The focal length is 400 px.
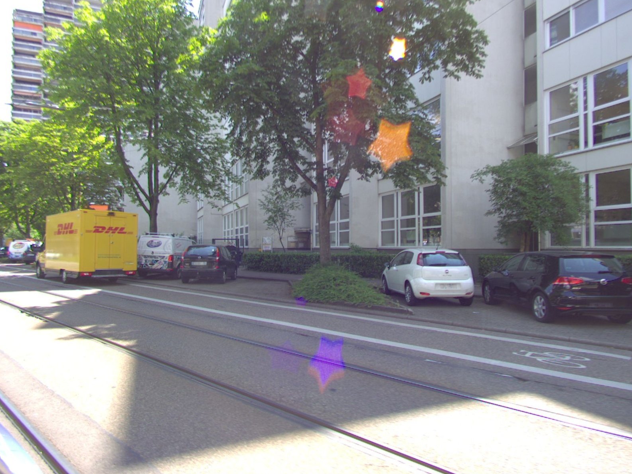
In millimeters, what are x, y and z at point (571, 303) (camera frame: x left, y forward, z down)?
(-4802, 7515, 1216)

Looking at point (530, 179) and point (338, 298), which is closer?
point (338, 298)

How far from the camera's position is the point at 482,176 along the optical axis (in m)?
17.8

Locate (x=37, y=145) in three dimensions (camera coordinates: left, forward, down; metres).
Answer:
(20.66, 29.32, -6.55)

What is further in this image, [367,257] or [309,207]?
[309,207]

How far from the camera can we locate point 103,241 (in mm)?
15139

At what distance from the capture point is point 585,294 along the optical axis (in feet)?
24.9

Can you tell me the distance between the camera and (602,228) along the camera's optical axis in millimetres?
15059

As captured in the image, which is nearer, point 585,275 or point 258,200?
point 585,275

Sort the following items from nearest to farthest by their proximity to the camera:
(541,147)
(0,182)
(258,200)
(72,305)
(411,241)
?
(72,305) < (541,147) < (411,241) < (258,200) < (0,182)

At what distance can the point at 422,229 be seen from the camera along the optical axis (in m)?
18.6

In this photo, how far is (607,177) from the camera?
55.4 ft

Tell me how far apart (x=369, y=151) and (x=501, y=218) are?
687 centimetres

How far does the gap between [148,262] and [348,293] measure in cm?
1108

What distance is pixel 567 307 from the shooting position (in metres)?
7.54

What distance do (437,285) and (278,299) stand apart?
4502 millimetres

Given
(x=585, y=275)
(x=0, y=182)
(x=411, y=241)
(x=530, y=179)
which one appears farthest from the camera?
(x=0, y=182)

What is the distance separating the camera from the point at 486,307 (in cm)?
1004

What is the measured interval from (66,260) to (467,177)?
1679cm

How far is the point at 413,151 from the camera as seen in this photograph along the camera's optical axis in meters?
11.3

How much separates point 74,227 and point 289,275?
403 inches

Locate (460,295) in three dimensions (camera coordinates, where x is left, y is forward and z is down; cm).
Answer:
(-355, 979, 138)

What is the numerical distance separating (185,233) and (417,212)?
98.7 feet
